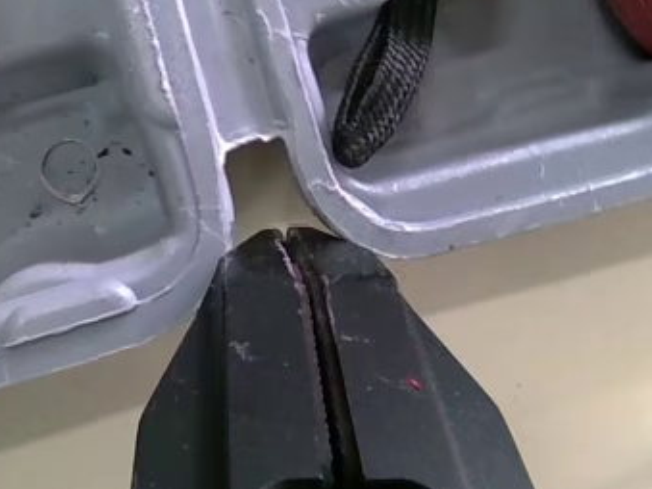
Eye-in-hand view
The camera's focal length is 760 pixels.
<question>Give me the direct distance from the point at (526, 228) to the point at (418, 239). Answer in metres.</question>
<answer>About 0.015 meters apart.</answer>
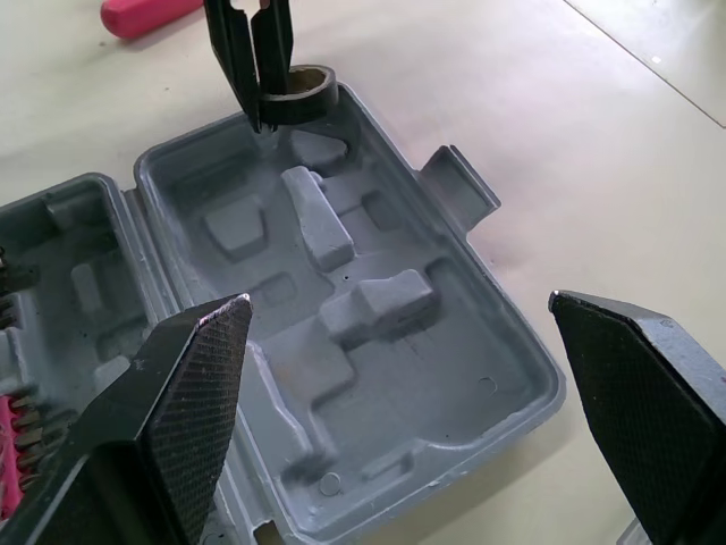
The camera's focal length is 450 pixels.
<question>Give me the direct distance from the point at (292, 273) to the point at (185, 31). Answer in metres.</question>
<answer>About 0.197 meters apart.</answer>
